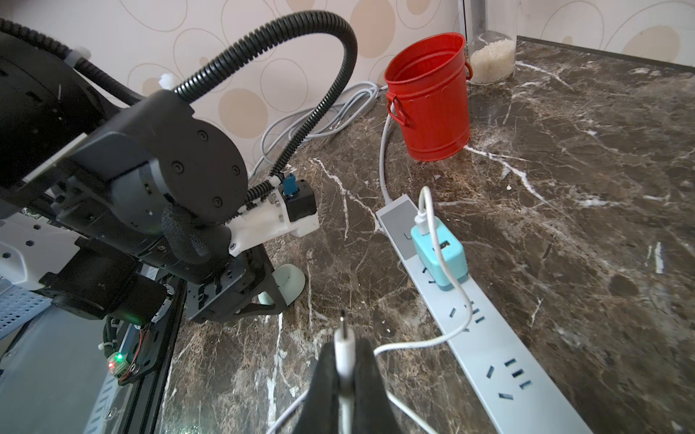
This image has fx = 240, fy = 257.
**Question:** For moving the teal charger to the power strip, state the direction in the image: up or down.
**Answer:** down

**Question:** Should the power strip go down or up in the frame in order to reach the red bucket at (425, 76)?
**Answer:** up

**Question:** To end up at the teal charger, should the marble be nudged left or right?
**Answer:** left

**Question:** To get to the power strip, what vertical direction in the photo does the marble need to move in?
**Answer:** down

